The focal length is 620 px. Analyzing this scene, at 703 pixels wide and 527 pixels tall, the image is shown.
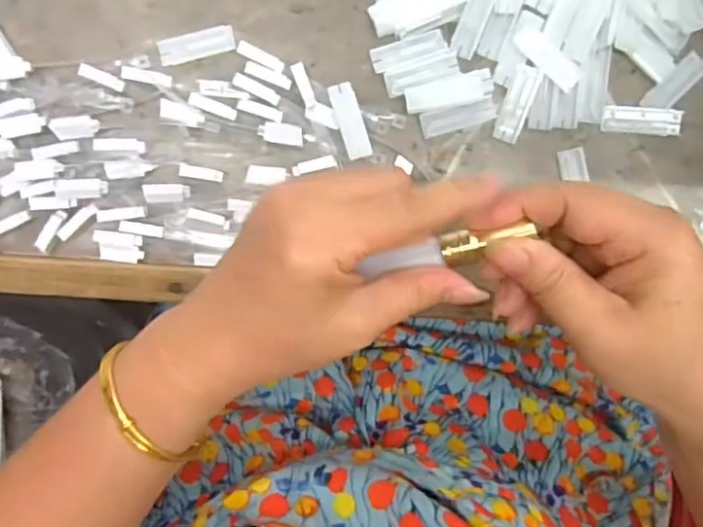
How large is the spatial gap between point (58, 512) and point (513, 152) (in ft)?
0.928

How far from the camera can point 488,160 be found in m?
0.347

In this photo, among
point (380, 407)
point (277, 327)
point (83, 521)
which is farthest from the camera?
point (380, 407)

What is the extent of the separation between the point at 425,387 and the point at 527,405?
0.065m

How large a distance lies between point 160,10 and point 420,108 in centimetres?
15.2

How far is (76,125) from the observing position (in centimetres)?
33.6

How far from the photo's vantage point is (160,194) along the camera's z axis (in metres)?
0.336

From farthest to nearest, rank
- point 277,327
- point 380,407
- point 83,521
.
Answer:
point 380,407 > point 83,521 > point 277,327

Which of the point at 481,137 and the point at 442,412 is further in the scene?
the point at 442,412

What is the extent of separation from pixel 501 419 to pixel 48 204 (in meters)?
0.295

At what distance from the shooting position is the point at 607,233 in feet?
0.758

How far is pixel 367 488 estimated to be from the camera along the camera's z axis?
27.9cm

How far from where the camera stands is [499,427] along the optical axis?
15.29 inches

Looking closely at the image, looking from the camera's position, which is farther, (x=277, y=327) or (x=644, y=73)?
(x=644, y=73)

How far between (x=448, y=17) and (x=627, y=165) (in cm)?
13.2

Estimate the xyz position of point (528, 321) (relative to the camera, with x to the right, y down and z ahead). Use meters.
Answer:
(0.076, 0.025, 0.266)

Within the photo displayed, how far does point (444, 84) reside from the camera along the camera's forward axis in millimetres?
335

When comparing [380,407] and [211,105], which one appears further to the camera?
[380,407]

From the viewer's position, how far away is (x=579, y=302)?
238 mm

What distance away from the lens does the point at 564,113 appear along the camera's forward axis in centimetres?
34.4

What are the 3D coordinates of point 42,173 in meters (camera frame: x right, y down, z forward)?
(-0.167, -0.049, 0.332)

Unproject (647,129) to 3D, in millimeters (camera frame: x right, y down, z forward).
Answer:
(165, -75, 344)
